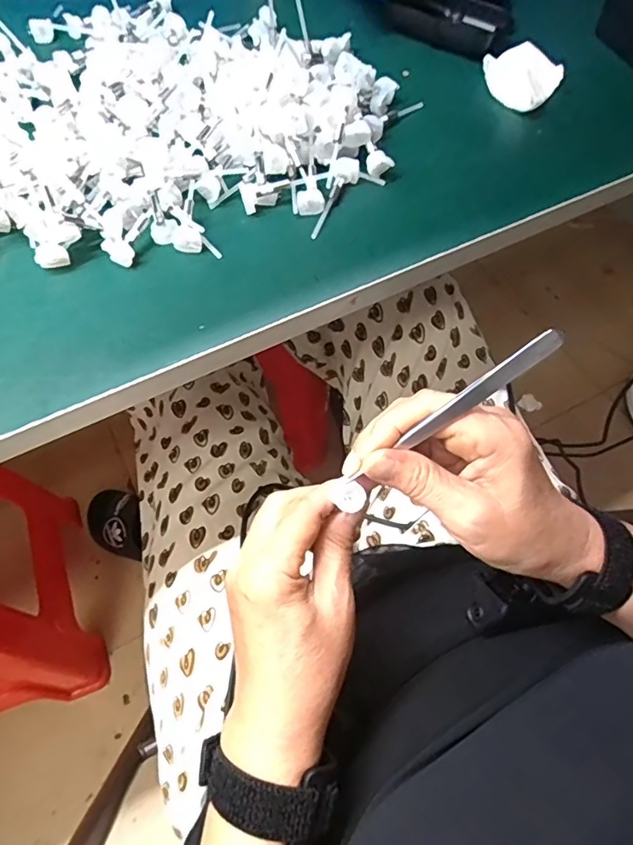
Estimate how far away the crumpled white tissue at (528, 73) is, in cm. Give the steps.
Edges: (485, 55), (548, 99)
Real size ≈ 6.4 cm
Apparent size = √((548 - 485)² + (99 - 55)²) = 77 px
Focal length ≈ 520 px
Depth = focal length · real size / apparent size = 520 · 6.4 / 77 = 43.2 cm
